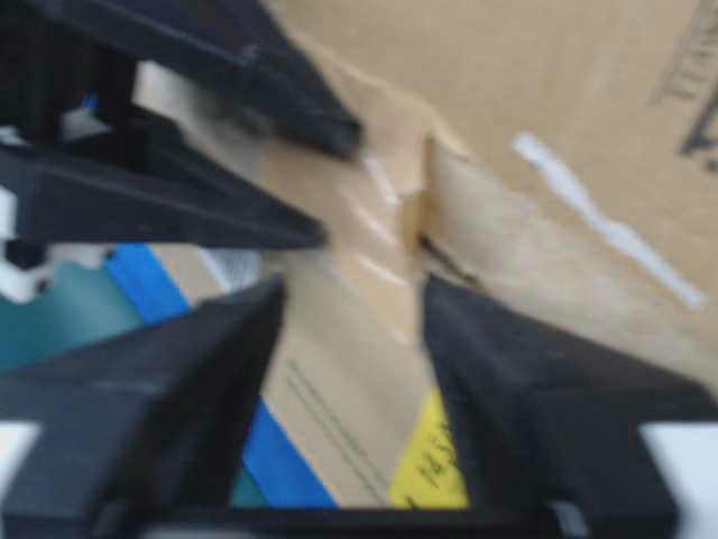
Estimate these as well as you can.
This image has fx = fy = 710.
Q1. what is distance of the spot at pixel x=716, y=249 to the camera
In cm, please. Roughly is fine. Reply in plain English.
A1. The scene depth at the spot at pixel x=716, y=249 is 9 cm.

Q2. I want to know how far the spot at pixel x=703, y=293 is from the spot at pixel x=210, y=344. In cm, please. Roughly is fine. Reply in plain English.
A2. In the real scene, the spot at pixel x=703, y=293 and the spot at pixel x=210, y=344 are separated by 6 cm, point to point.

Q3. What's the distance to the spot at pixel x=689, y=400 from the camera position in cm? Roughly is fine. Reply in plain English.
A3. The spot at pixel x=689, y=400 has a depth from the camera of 7 cm.

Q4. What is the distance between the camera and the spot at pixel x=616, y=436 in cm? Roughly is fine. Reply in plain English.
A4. From where the picture was taken, the spot at pixel x=616, y=436 is about 7 cm away.

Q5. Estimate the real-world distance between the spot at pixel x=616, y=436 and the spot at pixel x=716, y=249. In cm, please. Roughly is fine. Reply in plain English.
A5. The distance of the spot at pixel x=616, y=436 from the spot at pixel x=716, y=249 is about 4 cm.

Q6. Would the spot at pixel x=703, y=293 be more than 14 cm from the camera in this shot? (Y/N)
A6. N.

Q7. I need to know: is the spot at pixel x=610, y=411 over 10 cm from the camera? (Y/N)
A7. N.

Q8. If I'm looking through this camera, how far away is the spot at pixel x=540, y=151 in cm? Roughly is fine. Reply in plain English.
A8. Seen from the camera, the spot at pixel x=540, y=151 lies at a depth of 11 cm.

